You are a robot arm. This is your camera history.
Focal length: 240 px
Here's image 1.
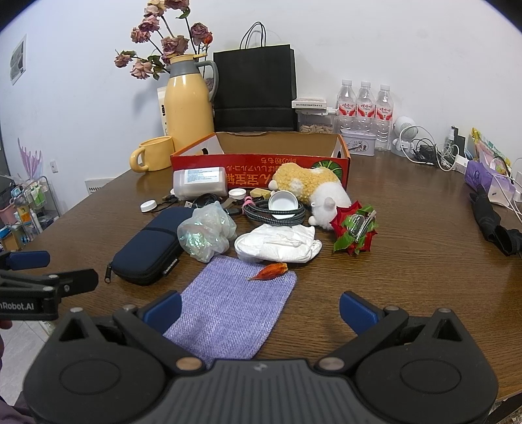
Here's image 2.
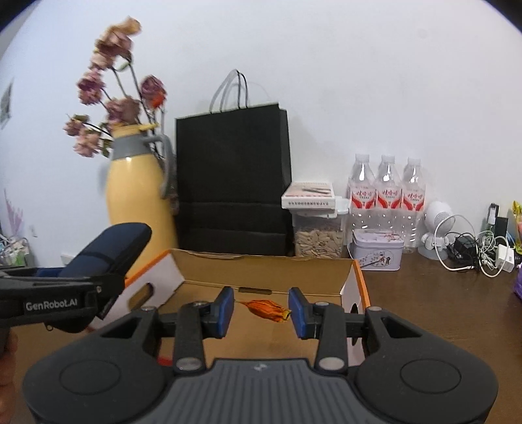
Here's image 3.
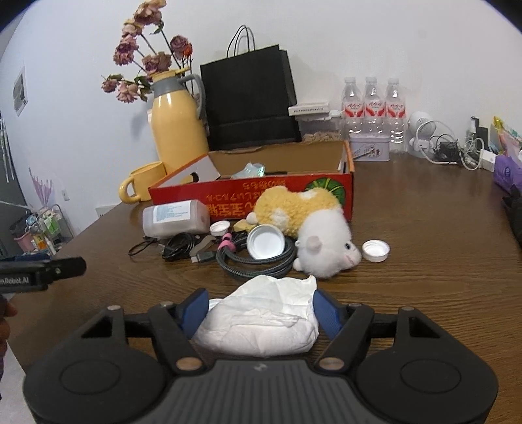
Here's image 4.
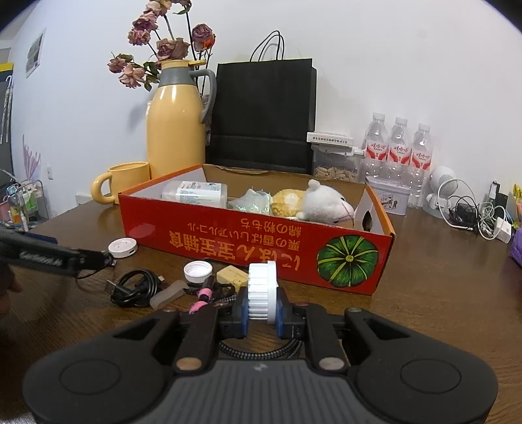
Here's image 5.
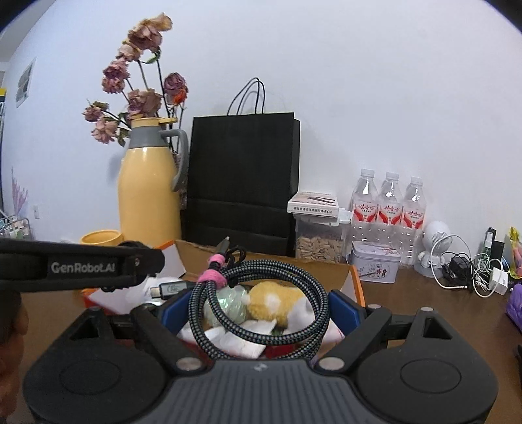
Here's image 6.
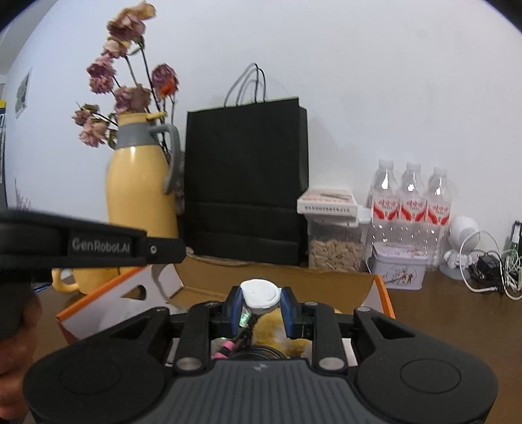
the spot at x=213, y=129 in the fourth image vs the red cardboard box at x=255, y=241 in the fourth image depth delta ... 33.9 cm.
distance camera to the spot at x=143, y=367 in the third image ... 5.0 cm.
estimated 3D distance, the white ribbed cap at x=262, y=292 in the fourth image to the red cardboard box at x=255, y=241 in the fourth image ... 12.2 cm.
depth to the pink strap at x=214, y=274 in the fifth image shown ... 14.5 cm.
